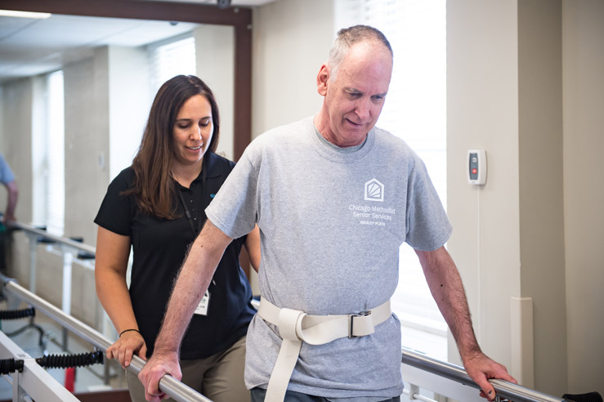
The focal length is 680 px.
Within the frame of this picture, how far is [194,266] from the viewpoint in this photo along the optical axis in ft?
5.36

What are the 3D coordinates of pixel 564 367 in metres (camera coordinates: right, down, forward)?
(1.04, 0.66, 2.71)

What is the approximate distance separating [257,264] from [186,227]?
255 millimetres

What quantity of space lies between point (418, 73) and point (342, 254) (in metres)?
2.11

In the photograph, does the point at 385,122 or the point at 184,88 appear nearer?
the point at 184,88

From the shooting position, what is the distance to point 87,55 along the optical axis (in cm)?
423

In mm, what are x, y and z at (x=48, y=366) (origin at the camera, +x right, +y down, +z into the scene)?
(-857, 560, 2307)

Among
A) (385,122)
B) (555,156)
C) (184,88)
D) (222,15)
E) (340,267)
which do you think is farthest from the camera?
(222,15)

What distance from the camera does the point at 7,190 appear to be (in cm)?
408

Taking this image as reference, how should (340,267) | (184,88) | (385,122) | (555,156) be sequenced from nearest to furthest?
1. (340,267)
2. (184,88)
3. (555,156)
4. (385,122)

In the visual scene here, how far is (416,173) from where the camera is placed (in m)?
1.62

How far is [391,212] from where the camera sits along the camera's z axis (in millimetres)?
1562

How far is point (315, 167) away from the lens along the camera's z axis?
1.54 meters

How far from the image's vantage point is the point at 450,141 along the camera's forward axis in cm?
292

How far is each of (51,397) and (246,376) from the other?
0.75m

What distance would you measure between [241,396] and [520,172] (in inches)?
53.0

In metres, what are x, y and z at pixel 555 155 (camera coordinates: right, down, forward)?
(0.99, -0.18, 2.66)

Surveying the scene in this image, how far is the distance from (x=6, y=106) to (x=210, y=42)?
1.29 m

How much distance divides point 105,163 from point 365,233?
306 centimetres

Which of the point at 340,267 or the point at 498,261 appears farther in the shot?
the point at 498,261

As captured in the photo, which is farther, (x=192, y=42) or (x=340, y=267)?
(x=192, y=42)

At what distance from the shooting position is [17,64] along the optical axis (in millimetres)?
4062

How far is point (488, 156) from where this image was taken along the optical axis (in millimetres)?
2736
